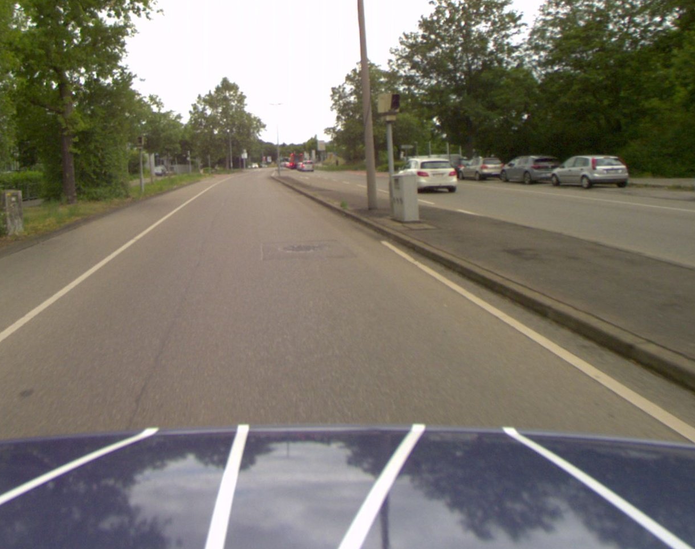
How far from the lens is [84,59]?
603 inches

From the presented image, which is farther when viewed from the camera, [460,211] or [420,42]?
[420,42]

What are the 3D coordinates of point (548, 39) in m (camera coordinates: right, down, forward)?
(14.42, -17.28, 38.99)

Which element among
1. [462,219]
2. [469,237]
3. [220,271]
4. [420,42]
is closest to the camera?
[220,271]

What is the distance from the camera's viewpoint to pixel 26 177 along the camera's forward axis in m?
24.2

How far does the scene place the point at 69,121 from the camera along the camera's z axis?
16129 mm

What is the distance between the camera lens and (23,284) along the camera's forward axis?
7.03m

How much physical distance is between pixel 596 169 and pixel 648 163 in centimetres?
1274

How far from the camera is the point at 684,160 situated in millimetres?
35060

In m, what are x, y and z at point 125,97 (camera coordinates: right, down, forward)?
(-8.65, -6.74, 18.18)

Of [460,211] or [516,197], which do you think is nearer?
[460,211]

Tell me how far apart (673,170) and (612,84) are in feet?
20.7

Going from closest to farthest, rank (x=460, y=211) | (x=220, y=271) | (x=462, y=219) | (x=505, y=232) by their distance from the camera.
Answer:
(x=220, y=271) < (x=505, y=232) < (x=462, y=219) < (x=460, y=211)

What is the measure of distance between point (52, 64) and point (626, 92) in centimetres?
4404

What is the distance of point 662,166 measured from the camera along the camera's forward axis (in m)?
34.5

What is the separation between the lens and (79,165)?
17.8m

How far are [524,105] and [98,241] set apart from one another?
3672 cm

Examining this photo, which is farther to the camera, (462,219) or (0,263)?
(462,219)

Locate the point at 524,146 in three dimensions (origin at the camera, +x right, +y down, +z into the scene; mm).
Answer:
(15510, -11895, 49779)

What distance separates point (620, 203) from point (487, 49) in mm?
24299

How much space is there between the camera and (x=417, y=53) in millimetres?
41851

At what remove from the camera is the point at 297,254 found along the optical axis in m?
9.74

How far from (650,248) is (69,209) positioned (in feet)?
51.0
